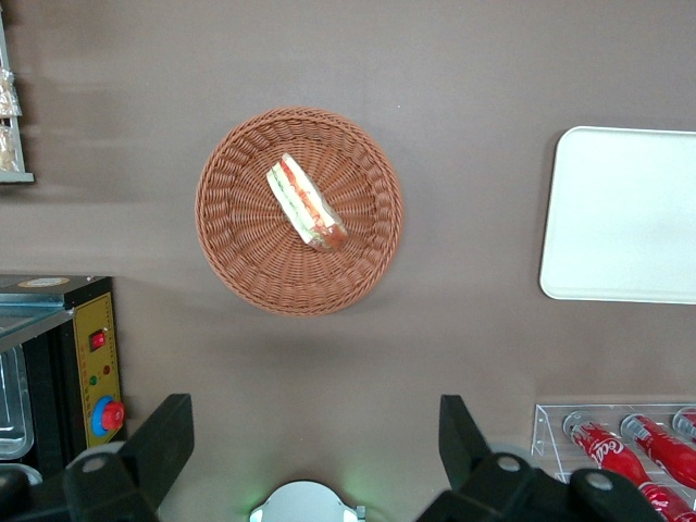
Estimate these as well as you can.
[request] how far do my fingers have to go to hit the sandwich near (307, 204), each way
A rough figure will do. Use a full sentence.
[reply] From the current fingertip position, the sandwich near (307, 204) is reached by moving 4 cm left, 7 cm up and 39 cm forward.
